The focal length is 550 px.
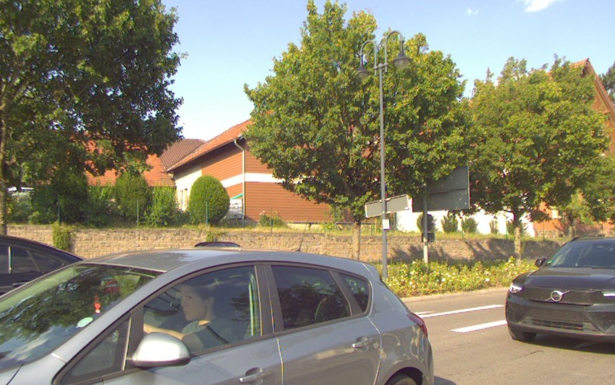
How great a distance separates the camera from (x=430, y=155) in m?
16.9

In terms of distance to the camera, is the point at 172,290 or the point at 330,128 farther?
the point at 330,128

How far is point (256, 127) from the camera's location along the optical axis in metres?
17.8

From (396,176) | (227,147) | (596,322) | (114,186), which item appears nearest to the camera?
(596,322)

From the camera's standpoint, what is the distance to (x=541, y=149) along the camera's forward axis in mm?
23300

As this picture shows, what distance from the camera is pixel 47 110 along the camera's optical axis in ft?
31.9

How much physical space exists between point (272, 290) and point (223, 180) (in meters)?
30.6

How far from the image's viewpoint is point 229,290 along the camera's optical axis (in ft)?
10.6

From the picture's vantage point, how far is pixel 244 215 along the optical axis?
99.1 feet

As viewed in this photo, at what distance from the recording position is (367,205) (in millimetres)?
16406

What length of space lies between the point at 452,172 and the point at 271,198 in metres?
13.2

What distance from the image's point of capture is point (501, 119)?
24.2 m

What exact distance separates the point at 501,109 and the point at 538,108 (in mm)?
1416

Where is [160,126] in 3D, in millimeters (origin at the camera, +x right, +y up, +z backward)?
(-2884, 1235, -10686)

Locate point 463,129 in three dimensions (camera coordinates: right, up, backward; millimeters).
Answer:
(4704, 1811, -17862)

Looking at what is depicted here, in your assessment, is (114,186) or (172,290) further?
(114,186)

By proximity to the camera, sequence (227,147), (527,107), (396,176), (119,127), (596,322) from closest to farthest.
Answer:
(596,322), (119,127), (396,176), (527,107), (227,147)

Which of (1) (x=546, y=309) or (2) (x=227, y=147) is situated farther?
(2) (x=227, y=147)

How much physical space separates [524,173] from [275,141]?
11.3 metres

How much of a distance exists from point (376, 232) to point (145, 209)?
492 inches

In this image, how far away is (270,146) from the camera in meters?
17.7

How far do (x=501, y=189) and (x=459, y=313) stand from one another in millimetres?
13141

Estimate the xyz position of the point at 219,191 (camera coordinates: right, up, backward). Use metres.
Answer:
(-4.29, 0.05, -26.80)
